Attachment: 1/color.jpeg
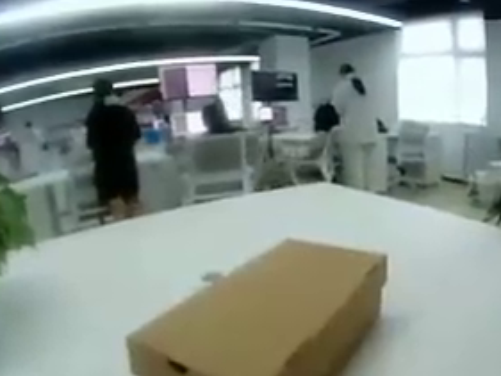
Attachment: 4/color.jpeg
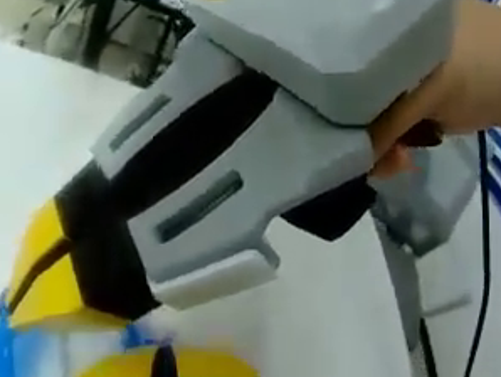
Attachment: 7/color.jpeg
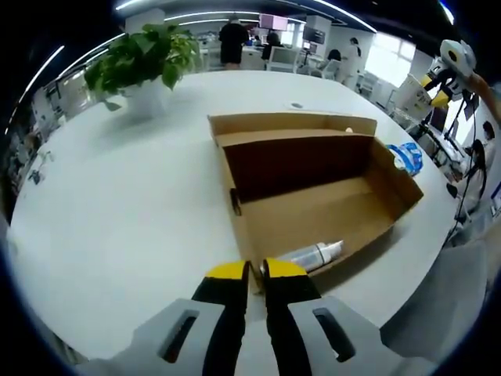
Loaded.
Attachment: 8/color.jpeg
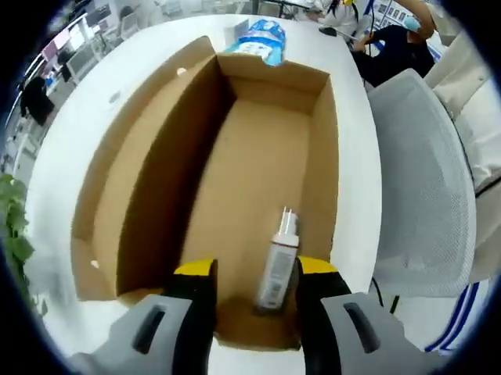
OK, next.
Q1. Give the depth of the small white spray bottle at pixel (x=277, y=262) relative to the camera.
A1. 148 mm.

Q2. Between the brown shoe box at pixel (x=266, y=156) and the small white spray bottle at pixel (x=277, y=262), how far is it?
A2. 130 mm.

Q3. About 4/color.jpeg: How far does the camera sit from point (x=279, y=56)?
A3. 73 mm.

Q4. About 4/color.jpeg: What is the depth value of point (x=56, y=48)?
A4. 1658 mm.

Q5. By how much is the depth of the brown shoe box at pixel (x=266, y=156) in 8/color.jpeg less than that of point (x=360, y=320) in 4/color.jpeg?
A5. 90 mm.

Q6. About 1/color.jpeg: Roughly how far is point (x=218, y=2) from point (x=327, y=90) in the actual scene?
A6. 2729 mm.

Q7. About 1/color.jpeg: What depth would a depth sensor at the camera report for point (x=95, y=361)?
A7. 429 mm.

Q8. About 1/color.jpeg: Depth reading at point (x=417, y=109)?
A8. 5353 mm.

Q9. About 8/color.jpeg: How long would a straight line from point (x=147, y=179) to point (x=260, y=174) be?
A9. 129 mm.

